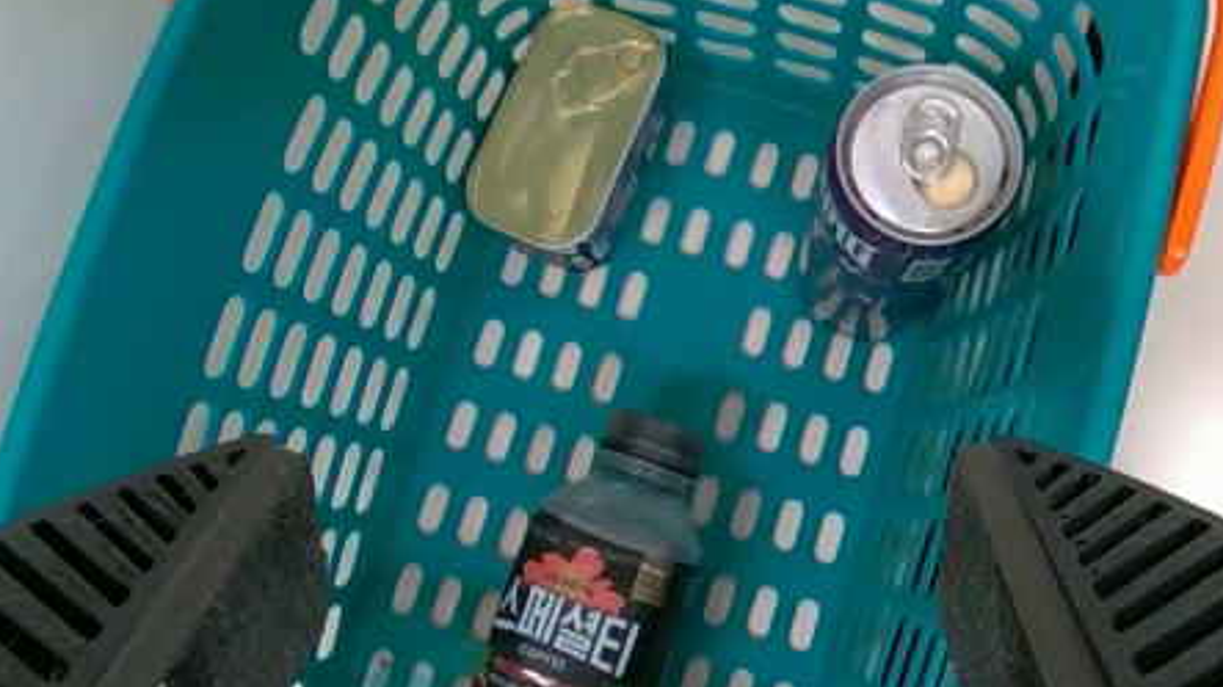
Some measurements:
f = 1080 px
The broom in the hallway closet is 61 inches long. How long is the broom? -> The broom is 61 inches long.
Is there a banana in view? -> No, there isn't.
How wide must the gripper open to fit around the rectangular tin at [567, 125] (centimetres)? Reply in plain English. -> For the rectangular tin at [567, 125], the width is 5.8 cm.
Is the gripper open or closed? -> The gripper is open.
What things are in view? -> A teal basket, a rectangular tin, a drink can, a coffee bottle, an orange object and gripper fingers.
